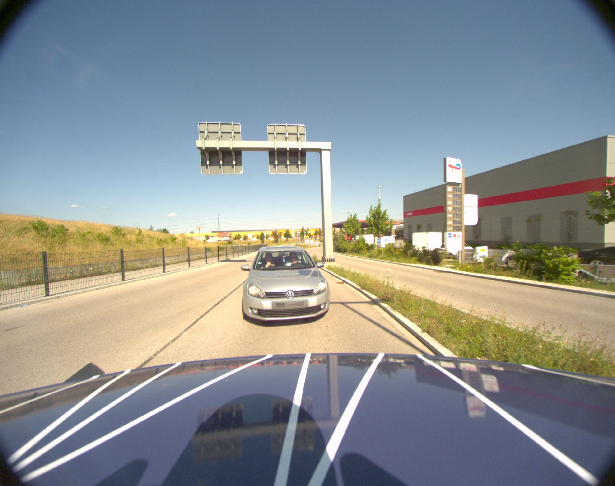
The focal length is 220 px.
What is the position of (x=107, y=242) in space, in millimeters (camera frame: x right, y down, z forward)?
(-19706, -266, 21113)

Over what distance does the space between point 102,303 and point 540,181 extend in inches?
1264

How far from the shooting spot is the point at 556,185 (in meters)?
19.2

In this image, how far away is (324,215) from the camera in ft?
42.3

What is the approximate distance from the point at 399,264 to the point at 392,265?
1.95 feet

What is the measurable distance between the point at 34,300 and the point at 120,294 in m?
2.43

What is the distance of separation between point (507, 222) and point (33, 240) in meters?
41.8

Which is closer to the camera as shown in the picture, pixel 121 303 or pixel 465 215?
pixel 121 303

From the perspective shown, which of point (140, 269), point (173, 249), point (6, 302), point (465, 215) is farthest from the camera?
point (173, 249)

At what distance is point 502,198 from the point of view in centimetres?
2363

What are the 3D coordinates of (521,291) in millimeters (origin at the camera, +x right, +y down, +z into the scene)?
(6787, 1463, 6901)

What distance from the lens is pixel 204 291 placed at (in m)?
7.67

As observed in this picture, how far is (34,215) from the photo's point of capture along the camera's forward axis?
80.4 feet

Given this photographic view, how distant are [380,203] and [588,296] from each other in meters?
19.9

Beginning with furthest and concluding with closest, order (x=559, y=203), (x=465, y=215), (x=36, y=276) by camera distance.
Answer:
(x=559, y=203), (x=465, y=215), (x=36, y=276)

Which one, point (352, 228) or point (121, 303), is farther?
point (352, 228)

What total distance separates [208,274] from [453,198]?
14403mm

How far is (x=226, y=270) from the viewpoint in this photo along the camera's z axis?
541 inches

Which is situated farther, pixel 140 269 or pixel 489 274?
pixel 140 269

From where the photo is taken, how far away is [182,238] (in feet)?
127

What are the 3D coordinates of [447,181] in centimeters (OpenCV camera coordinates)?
(776, -355, 1210)

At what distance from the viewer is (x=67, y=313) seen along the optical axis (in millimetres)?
5382

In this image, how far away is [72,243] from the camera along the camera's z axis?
17306 mm
